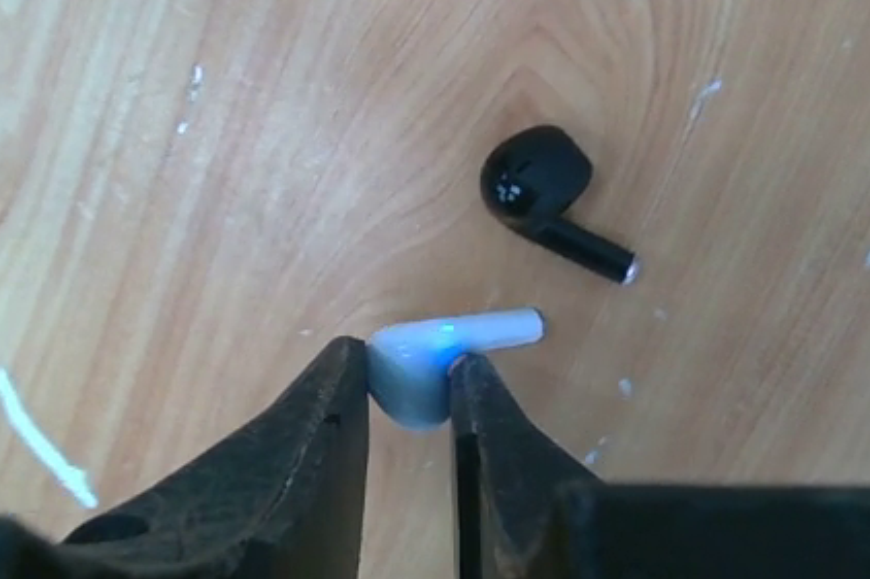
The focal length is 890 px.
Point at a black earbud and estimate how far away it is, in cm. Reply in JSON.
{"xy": [534, 174], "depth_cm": 14.2}
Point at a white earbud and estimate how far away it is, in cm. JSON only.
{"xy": [413, 349], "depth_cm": 14.8}
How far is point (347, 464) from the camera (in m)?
0.118
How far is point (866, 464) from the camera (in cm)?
15.8
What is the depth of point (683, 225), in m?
0.151
